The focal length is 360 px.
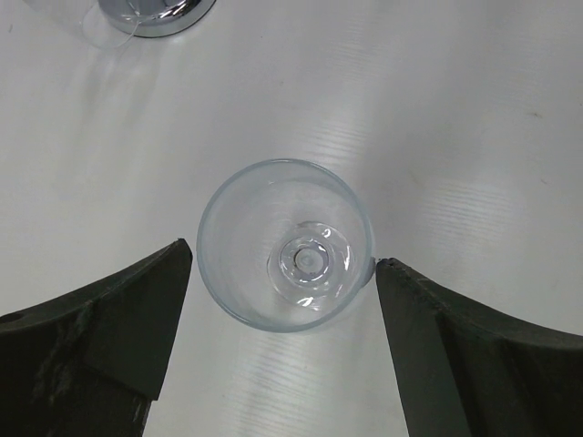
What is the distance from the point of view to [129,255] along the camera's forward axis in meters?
0.338

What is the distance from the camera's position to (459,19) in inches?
13.32

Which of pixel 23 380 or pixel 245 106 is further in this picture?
pixel 245 106

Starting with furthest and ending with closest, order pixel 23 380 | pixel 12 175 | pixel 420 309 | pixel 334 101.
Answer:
pixel 12 175 > pixel 334 101 > pixel 420 309 > pixel 23 380

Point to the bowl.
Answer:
[284,244]

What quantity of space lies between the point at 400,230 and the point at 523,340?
0.252 metres

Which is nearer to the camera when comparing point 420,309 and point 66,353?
point 66,353

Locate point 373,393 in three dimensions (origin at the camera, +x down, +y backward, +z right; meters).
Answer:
(0.141, -0.293, 0.066)

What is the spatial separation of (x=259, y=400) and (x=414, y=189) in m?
0.227

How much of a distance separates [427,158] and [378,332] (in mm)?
160

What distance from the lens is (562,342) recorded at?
6.3 cm

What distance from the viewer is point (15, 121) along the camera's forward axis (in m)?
0.380

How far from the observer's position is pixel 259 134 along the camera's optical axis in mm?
343

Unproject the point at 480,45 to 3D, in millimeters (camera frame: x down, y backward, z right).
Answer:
(-167, -332, 176)

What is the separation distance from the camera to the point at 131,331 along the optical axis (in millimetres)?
101

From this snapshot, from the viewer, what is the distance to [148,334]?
0.111 m

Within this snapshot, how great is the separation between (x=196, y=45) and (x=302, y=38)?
0.111 m

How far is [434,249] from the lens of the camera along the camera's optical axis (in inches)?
12.07
